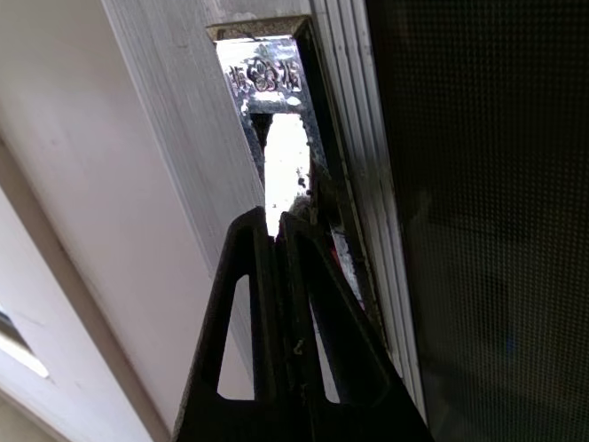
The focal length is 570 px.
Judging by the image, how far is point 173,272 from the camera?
0.663m

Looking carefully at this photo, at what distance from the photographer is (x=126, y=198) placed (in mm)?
619

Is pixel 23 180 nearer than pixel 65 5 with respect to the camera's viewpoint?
No

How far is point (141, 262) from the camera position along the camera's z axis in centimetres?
69.6

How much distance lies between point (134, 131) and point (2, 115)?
26.6 centimetres

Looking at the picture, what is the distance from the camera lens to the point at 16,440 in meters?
1.859

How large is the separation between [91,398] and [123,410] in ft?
0.499

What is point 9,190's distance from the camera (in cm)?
75.6

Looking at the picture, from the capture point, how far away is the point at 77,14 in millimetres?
472

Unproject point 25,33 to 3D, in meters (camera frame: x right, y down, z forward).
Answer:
(-0.262, -0.182, 0.537)

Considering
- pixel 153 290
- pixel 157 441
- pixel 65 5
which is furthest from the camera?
pixel 157 441

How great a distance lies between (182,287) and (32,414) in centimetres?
153.3

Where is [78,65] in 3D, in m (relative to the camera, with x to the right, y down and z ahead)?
(-0.201, -0.144, 0.517)

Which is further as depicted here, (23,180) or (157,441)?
(157,441)

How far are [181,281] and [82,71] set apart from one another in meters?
0.264

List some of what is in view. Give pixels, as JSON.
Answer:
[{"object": "glass", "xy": [585, 234]}]

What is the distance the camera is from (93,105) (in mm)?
544

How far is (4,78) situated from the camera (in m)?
0.619
